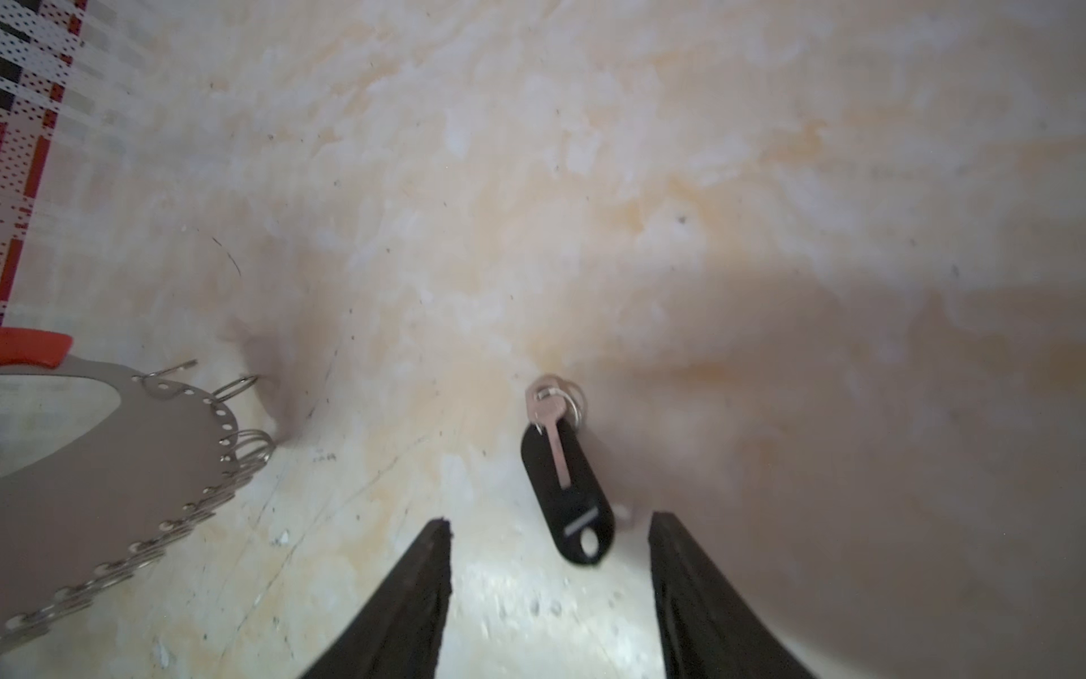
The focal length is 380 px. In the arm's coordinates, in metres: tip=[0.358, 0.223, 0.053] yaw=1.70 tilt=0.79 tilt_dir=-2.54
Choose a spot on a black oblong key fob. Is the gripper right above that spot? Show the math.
Black oblong key fob: at (567, 494)
Spot straight below the gripper: (582, 522)
Gap right in the picture ≈ -0.005 m
Gap up in the picture ≈ 0.008 m
Picture right, in the arm's axes = (cos(yaw), sin(yaw)) = (cos(1.70), sin(1.70)) = (-0.129, 0.992)
Picture up, in the arm's axes = (-sin(yaw), cos(yaw)) = (-0.992, -0.129)
Move = gap right × picture right + gap up × picture up = -0.005 × (-0.129, 0.992) + 0.008 × (-0.992, -0.129) = (-0.007, -0.006) m
New position = tip + move = (0.358, 0.223) + (-0.007, -0.006) = (0.351, 0.217) m
Distance to move = √((-0.007)² + (-0.006)²) = 0.009 m
Lined up (within 0.02 m)? 0.009 < 0.02, so yes
